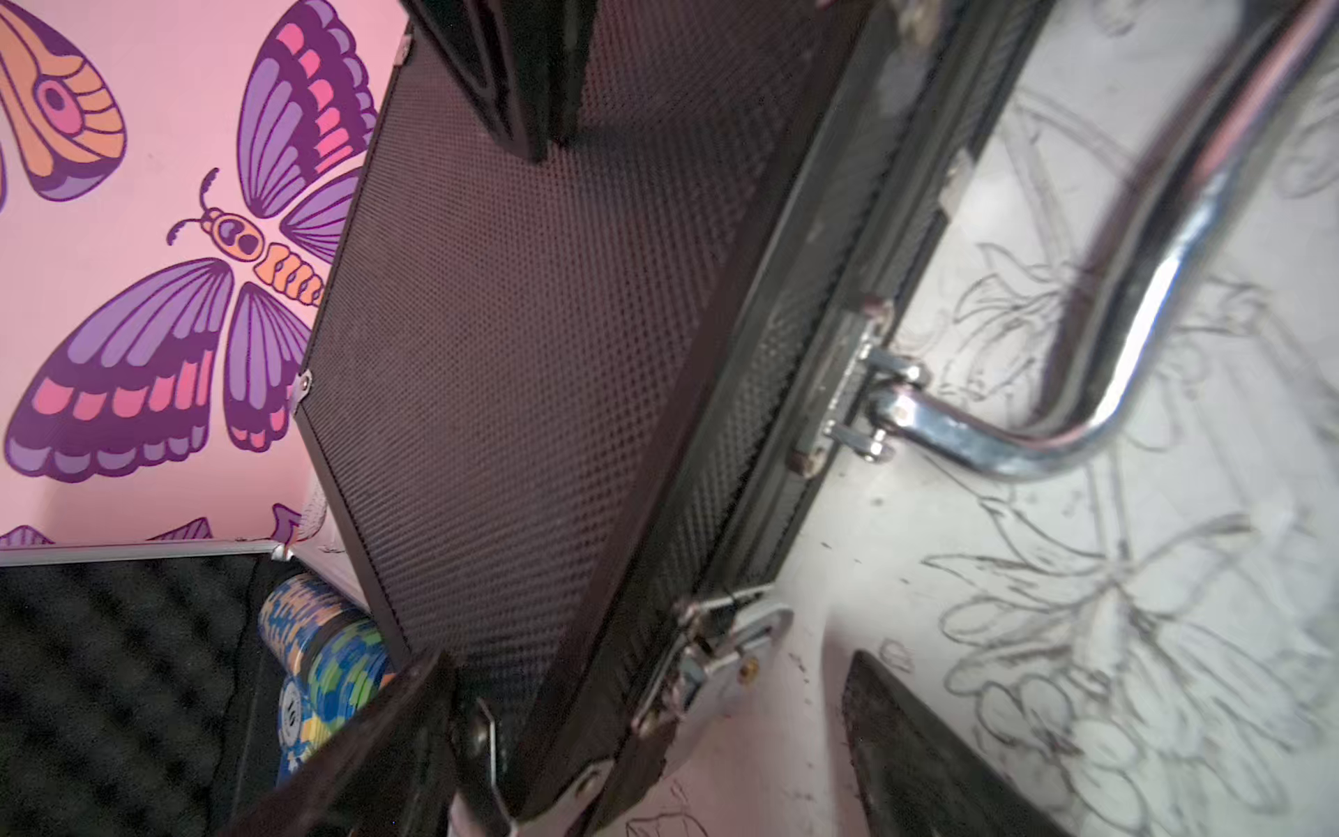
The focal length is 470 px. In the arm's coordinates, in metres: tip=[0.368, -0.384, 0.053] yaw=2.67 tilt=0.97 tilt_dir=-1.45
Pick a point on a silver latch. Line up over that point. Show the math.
Silver latch: at (726, 653)
Spot straight below the gripper: (649, 675)
Offset right in the image ≈ 0.016 m
Offset up in the image ≈ 0.005 m
Image right, in the arm's axes = (cos(yaw), sin(yaw)) = (cos(2.67), sin(2.67)) = (-0.891, 0.454)
Image up, in the arm's axes = (-sin(yaw), cos(yaw)) = (-0.454, -0.891)
Move = offset right × image right + offset up × image up = 0.016 × (-0.891, 0.454) + 0.005 × (-0.454, -0.891) = (-0.017, 0.003) m
New position = tip + move = (0.368, -0.384) + (-0.017, 0.003) = (0.351, -0.381) m
Length of the move = √((-0.017)² + 0.003²) = 0.017 m
Already lined up (within 0.02 m)? 0.017 < 0.02, so yes
